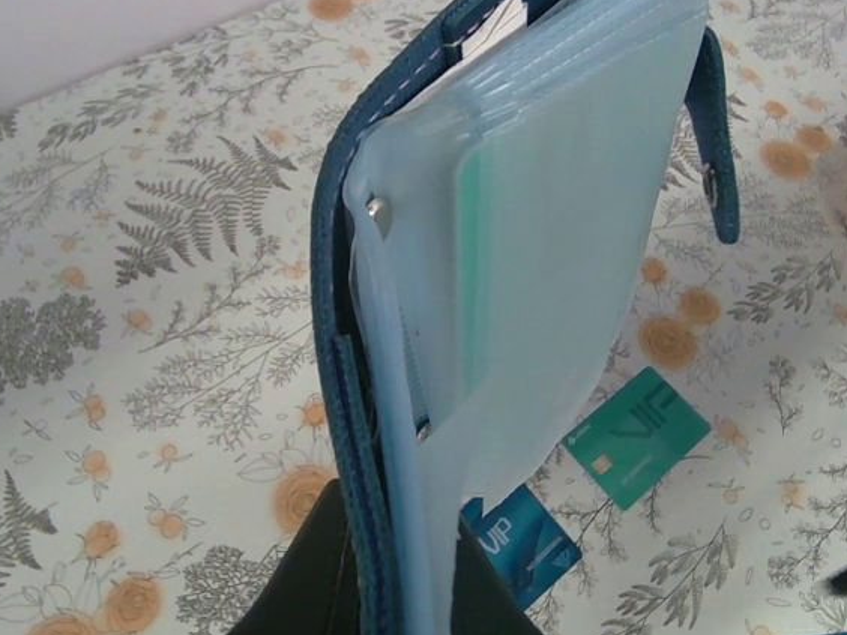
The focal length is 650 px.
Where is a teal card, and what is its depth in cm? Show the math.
Pixel: (640, 433)
Edge pixels: (605, 403), (669, 470)
Size in the image = √((669 − 605)² + (470 − 403)²) = 93 px
Actual size ≈ 5.4 cm
Distance = focal length × actual size ÷ size in the image = 650 × 5.4 ÷ 93 = 37.7 cm
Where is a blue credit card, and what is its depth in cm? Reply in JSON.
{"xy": [533, 553], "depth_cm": 36.5}
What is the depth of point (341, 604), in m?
0.06
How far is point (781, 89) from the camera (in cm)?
56.6
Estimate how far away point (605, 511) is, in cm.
37.9
